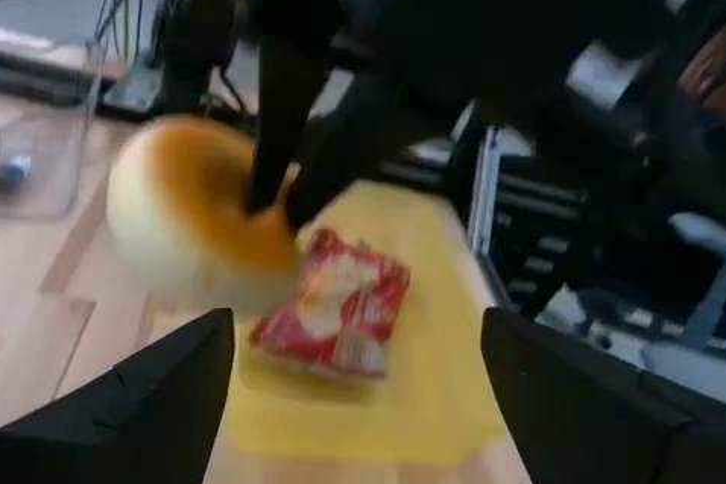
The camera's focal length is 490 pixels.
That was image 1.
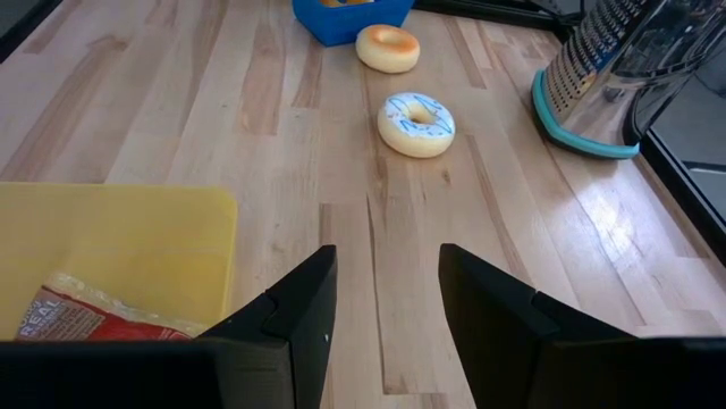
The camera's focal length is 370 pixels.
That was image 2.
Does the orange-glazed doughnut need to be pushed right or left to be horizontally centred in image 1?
Right
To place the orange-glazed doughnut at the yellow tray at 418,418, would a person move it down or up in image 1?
Down
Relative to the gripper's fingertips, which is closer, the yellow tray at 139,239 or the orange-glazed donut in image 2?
The yellow tray
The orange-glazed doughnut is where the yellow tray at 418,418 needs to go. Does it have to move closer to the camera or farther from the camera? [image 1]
Closer
